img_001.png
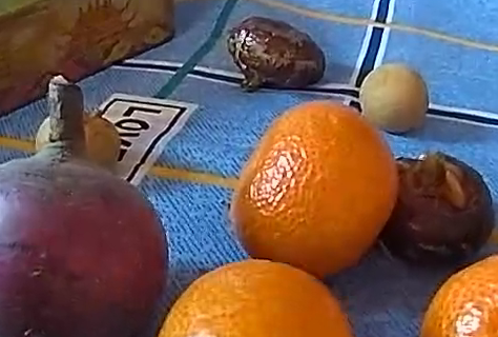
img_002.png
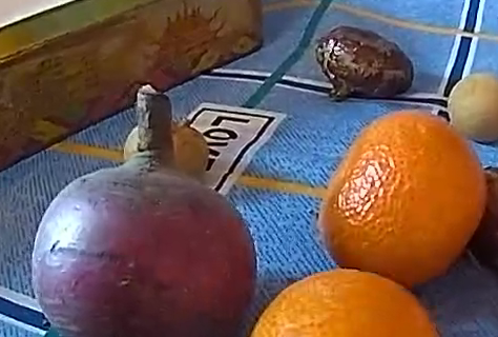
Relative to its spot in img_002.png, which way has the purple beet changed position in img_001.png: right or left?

Left

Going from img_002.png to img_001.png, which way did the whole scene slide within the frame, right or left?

Left

